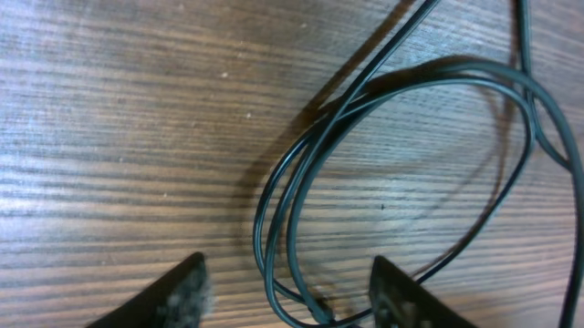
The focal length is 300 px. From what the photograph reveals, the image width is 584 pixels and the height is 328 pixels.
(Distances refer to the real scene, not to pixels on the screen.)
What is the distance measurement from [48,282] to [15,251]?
1.8 centimetres

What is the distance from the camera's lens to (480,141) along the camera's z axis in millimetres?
137

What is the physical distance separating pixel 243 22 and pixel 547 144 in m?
0.161

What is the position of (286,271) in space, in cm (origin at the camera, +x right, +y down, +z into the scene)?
(-0.3, 5.2, 14.3)

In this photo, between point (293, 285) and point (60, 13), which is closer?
point (60, 13)

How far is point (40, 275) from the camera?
0.106 meters

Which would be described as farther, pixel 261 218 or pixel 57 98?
pixel 261 218

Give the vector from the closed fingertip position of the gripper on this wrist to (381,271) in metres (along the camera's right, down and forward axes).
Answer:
(0.027, -0.003, -0.011)

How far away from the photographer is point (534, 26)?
0.374ft

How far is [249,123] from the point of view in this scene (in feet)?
0.328

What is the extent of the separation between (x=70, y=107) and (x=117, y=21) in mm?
28

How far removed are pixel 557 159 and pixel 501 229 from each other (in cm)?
5.1

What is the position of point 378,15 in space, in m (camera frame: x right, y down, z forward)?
(0.027, -0.048, 0.094)

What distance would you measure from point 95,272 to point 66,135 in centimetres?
5.7

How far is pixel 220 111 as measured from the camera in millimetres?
95

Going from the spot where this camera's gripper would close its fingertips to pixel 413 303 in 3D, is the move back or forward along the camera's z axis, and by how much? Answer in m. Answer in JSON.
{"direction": "back", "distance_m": 0.031}

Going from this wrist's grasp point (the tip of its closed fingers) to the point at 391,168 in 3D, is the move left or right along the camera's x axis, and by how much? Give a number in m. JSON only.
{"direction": "right", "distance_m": 0.044}

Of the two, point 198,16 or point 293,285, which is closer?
point 198,16

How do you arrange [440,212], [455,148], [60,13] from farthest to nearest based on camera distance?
1. [440,212]
2. [455,148]
3. [60,13]

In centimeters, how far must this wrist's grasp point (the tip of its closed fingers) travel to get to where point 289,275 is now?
5.4

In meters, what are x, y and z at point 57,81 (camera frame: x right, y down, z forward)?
(-0.063, -0.022, 0.078)

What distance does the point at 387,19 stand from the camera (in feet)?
0.314

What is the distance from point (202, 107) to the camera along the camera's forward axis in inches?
3.65

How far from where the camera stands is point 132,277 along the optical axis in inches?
4.64

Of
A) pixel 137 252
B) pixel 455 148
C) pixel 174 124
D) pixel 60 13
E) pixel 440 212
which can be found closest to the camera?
pixel 60 13

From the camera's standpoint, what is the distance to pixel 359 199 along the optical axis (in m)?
0.133

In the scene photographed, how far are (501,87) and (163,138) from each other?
0.422 ft
